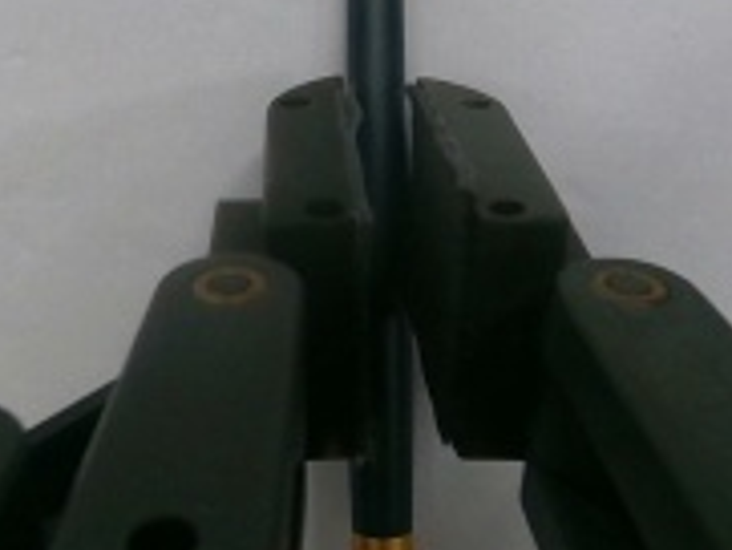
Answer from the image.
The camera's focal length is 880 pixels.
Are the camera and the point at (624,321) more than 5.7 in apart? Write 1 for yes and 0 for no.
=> 0
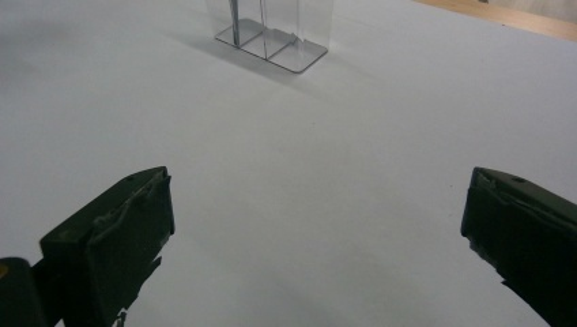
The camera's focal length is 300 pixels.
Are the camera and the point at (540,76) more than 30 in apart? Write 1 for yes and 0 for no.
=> 0
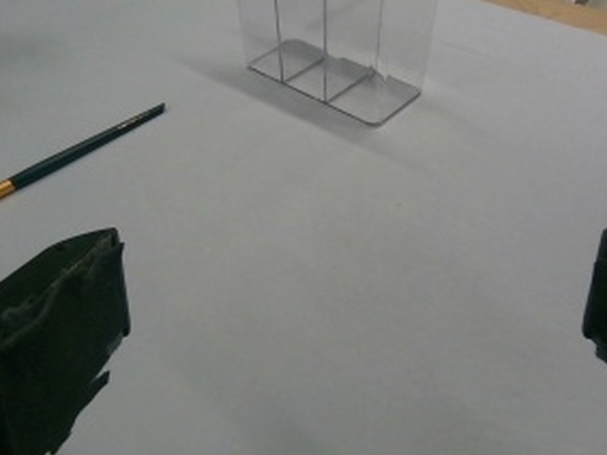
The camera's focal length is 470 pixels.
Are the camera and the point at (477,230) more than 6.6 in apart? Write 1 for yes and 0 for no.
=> 1
